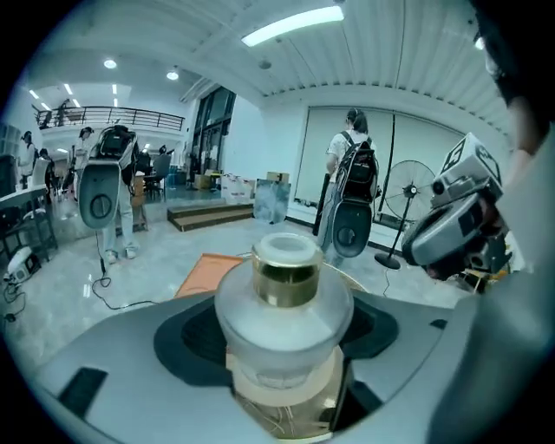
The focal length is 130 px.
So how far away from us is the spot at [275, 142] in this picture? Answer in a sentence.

The spot at [275, 142] lies at roughly 2.77 m from the camera.

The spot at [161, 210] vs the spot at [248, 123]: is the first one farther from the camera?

no

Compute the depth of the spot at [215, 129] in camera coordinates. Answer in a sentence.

The spot at [215, 129] has a depth from the camera of 4.23 m.

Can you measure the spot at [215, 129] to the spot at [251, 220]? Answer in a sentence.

Between the spot at [215, 129] and the spot at [251, 220], the distance is 4.48 m.

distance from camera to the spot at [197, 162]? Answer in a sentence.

The camera is separated from the spot at [197, 162] by 4.95 m.

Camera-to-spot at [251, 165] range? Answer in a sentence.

Relative to the camera, the spot at [251, 165] sits at a depth of 3.22 m.

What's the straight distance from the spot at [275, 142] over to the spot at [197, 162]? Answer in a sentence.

Between the spot at [275, 142] and the spot at [197, 162], the distance is 4.23 m.

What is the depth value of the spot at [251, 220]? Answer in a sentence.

The distance from the camera to the spot at [251, 220] is 2.51 m.

